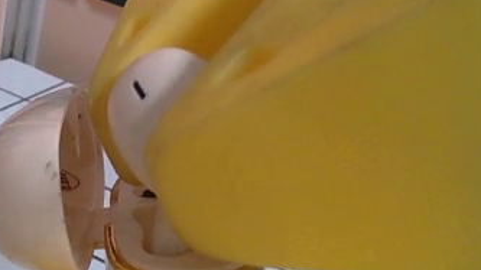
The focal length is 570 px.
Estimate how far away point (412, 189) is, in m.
0.05
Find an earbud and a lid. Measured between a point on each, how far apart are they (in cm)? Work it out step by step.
Earbud: at (149, 88), depth: about 6.5 cm
Lid: at (39, 172), depth: about 7.0 cm
Offset in the image plane: about 1.7 cm
Depth offset = 7.0 - 6.5 = 0.5 cm
Distance = sqrt(offset in the image plane^2 + depth offset^2) = sqrt(1.7^2 + 0.5^2) = 1.8 cm
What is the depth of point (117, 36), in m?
0.08
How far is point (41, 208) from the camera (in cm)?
7.0
